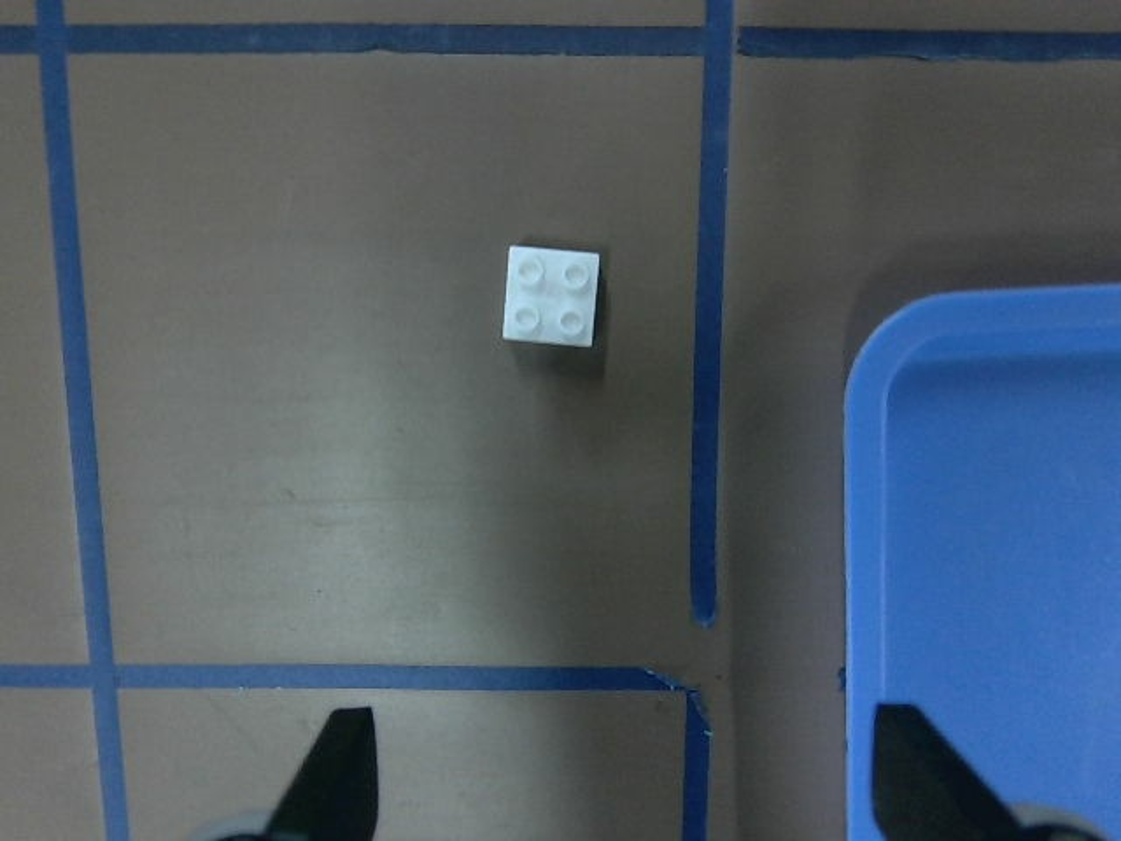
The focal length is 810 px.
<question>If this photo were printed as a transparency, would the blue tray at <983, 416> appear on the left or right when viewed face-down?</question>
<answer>left</answer>
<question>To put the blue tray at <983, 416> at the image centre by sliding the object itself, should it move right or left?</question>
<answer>left</answer>
